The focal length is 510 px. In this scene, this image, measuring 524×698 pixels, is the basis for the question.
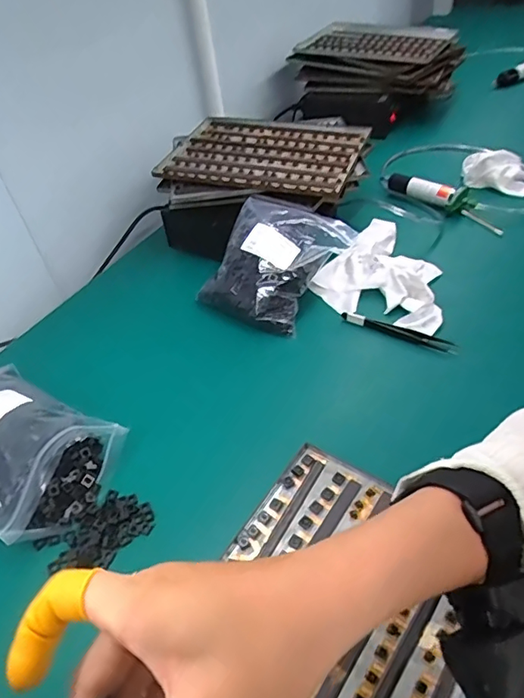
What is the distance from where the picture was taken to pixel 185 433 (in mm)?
593

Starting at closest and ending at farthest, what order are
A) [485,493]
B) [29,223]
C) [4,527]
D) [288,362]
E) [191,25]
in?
[485,493] < [4,527] < [288,362] < [29,223] < [191,25]

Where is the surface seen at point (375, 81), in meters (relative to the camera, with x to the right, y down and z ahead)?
(0.192, -0.452, 0.858)

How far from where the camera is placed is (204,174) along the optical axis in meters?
0.65

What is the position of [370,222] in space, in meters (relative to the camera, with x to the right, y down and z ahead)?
(0.147, -0.171, 0.690)

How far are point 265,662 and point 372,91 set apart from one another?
90.7 centimetres

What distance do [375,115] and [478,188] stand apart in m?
0.27

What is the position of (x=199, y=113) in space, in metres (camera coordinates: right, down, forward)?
(-0.104, -0.390, 0.844)

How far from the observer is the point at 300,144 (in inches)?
26.97

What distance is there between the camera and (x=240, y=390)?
0.58 meters

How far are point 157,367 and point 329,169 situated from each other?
32.2 cm

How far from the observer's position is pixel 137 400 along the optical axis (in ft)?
1.98

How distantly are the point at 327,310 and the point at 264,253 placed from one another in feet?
0.32

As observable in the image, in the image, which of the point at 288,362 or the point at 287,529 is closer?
the point at 287,529

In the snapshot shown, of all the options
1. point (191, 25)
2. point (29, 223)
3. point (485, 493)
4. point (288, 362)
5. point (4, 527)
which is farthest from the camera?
point (191, 25)

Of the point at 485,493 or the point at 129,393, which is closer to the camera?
the point at 485,493

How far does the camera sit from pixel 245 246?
568mm

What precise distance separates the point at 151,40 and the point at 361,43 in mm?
390

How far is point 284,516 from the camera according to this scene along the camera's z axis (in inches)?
15.88

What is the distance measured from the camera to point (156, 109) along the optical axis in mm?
816

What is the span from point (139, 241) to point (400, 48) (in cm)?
57.1

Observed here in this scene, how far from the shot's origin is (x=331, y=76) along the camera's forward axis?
2.932 ft

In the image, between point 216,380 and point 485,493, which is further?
point 216,380
